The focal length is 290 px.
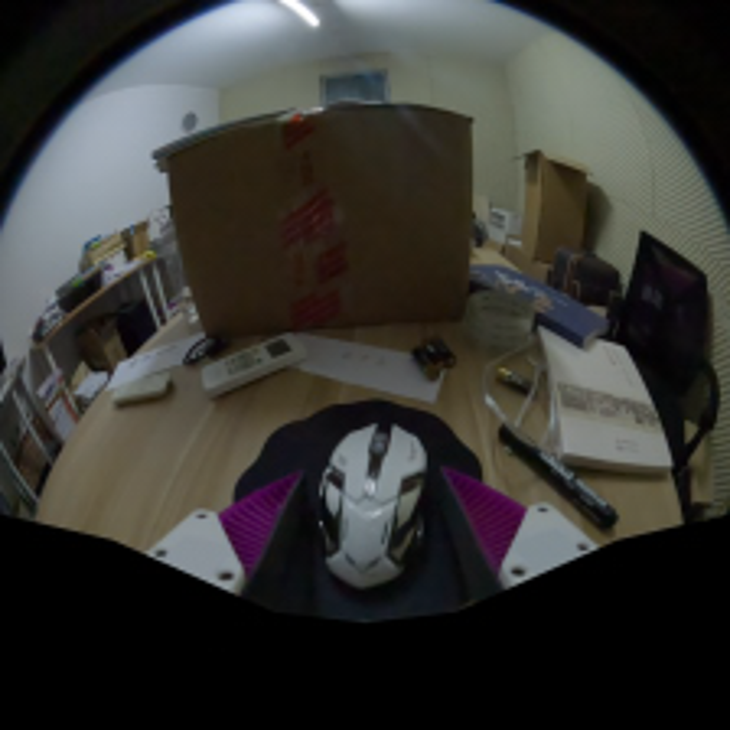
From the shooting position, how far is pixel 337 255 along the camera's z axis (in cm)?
34.6

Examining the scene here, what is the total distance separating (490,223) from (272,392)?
3.269 meters

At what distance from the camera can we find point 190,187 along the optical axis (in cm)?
26.9

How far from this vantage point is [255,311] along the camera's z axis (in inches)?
15.29

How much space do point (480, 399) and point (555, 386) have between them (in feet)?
0.288

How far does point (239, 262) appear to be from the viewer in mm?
342

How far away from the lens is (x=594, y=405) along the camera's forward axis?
8.83 inches

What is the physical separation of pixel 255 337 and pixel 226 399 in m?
0.138

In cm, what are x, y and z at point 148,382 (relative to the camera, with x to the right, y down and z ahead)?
(-30.6, 2.6, 31.3)

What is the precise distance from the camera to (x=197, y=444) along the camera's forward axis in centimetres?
24.2

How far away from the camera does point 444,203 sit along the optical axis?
1.023 ft

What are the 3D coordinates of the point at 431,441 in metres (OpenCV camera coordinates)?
(0.057, 0.066, 0.235)

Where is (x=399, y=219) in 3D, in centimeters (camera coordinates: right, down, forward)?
(4.2, -18.0, 32.2)

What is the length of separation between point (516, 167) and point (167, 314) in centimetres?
421.8

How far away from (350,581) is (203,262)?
40.5 centimetres

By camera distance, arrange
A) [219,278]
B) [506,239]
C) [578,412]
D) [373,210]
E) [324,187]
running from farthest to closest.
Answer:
[506,239] > [219,278] > [373,210] > [324,187] > [578,412]

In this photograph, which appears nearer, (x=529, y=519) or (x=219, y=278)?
(x=529, y=519)

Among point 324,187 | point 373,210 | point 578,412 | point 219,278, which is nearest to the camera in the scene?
point 578,412

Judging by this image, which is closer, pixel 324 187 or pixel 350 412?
pixel 350 412

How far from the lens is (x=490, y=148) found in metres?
2.503

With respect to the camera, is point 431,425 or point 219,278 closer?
point 431,425

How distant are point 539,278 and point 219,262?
192.0cm

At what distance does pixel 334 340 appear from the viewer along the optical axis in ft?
1.265
